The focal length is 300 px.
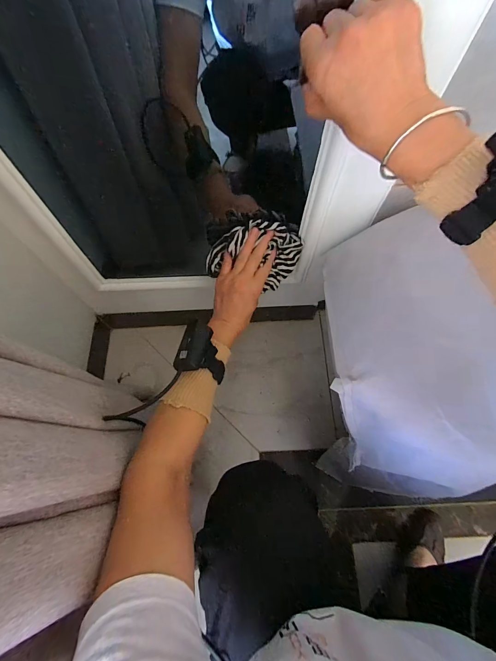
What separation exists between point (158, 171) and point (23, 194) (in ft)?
1.097

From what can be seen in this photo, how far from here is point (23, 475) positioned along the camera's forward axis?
191 millimetres

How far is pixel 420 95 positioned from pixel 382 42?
4.4 centimetres

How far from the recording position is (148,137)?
24.12 inches

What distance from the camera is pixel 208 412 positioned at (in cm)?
41.0

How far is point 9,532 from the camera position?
0.188 meters

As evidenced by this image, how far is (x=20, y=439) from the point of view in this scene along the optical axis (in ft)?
0.666

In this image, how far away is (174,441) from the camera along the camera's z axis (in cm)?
35.3

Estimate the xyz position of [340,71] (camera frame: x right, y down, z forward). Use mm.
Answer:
(68, -190, 222)

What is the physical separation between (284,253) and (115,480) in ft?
1.267

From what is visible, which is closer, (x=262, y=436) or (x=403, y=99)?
(x=403, y=99)

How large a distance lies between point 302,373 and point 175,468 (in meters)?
0.456

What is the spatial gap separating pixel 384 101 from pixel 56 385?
1.199ft

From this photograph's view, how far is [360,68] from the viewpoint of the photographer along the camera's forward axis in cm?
21.8

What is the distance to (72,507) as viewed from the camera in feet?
0.841

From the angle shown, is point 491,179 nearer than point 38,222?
Yes

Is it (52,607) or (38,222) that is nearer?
(52,607)

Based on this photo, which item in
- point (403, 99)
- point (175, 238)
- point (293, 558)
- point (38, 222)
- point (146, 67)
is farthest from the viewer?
point (175, 238)

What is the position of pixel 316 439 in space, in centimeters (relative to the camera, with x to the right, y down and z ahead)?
(15.7, 25.1, 69.7)

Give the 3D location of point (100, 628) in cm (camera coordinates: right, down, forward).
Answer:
(-9.8, 19.8, 20.1)

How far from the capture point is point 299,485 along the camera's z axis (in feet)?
2.239

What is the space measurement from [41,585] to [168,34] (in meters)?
0.797

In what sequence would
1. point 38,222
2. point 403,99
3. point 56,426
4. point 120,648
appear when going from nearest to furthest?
point 120,648 < point 403,99 < point 56,426 < point 38,222
